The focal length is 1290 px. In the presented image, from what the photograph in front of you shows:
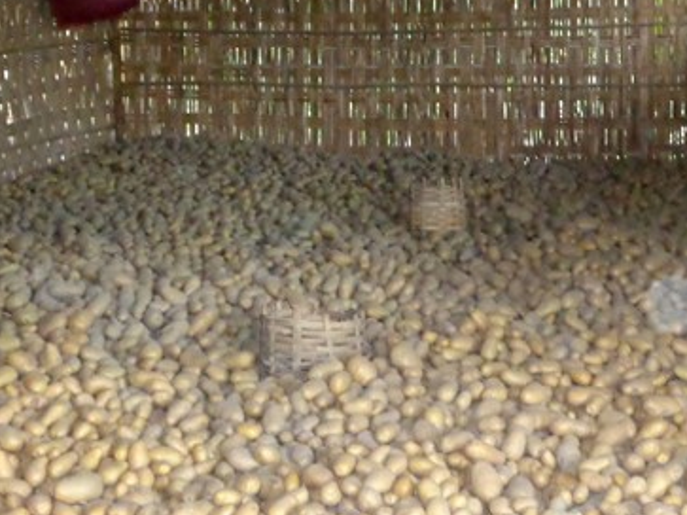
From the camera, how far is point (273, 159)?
5.89 meters

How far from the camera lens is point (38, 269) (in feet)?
12.7

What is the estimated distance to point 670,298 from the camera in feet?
11.2

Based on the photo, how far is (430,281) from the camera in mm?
3715

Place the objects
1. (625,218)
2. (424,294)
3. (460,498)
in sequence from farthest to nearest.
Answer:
(625,218)
(424,294)
(460,498)

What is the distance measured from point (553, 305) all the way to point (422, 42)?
2.92 metres

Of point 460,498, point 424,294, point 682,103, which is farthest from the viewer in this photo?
point 682,103

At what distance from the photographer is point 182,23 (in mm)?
6412

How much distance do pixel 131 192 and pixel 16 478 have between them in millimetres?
2755

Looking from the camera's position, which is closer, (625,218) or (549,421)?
(549,421)

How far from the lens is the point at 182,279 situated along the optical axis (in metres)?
3.75

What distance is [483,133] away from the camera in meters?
6.09

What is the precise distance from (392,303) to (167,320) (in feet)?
1.98

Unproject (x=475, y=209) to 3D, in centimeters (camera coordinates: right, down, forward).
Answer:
(50, -18, 482)

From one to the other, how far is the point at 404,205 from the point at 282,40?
1706 mm

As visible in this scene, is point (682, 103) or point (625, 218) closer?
point (625, 218)

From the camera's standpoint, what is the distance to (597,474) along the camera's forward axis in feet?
8.13

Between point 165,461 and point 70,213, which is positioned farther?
point 70,213

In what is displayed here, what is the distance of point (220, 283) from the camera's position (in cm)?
374

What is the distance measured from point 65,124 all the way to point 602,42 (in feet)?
8.36

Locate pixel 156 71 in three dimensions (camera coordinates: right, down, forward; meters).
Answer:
(-0.94, -0.94, 6.51)

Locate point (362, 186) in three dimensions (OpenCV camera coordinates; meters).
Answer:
(0.08, -0.29, 5.30)

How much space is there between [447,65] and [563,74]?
1.80ft
